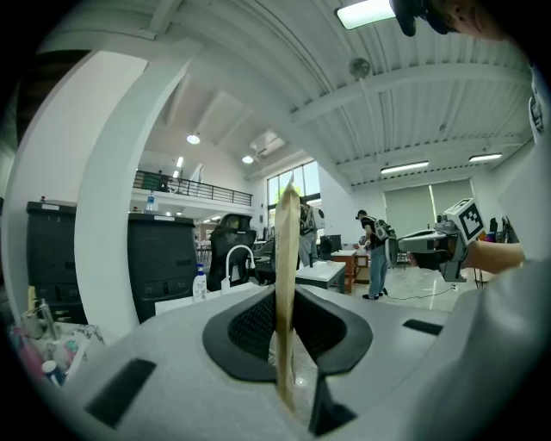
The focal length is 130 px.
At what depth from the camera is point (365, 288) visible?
2.294m

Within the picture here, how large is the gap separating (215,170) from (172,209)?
2844mm

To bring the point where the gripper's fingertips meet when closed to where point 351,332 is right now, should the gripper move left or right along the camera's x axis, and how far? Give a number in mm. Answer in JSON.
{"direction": "right", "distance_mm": 25}

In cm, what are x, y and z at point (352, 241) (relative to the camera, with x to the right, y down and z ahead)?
(261.1, 73.7, 425.0)

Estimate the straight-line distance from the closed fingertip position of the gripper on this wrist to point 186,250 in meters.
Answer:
0.997

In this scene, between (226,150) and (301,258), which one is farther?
(226,150)

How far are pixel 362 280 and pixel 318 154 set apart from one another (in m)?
2.956

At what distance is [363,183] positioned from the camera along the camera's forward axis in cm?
416.0

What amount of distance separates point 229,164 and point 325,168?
18.670 ft

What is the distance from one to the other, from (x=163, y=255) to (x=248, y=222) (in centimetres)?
79.4

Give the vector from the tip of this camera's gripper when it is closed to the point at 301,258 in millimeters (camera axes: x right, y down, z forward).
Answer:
(417, 656, 2251)

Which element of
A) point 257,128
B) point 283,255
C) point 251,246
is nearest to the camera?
point 283,255

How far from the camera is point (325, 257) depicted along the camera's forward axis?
4.189 metres

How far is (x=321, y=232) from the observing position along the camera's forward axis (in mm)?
4981

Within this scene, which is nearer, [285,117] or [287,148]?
[285,117]

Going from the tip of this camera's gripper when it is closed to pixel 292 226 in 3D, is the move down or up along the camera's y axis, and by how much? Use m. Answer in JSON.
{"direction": "up", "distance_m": 0.050}

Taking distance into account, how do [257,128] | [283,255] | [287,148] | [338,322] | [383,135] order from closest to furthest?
[338,322] → [283,255] → [383,135] → [257,128] → [287,148]

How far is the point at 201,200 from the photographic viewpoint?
18.949 feet

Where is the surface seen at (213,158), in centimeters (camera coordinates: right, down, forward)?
(-331.0, -320.6, 586.2)

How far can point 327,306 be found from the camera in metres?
0.070

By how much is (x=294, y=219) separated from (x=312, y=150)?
97.40 inches

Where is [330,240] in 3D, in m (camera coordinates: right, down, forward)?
(1.715, 0.667, 4.181)

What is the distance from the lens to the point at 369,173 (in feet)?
11.154

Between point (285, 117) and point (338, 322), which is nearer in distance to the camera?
point (338, 322)

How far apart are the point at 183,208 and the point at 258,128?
4967 millimetres

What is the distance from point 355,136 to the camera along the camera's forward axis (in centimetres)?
193.8

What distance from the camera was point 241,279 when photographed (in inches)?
50.87
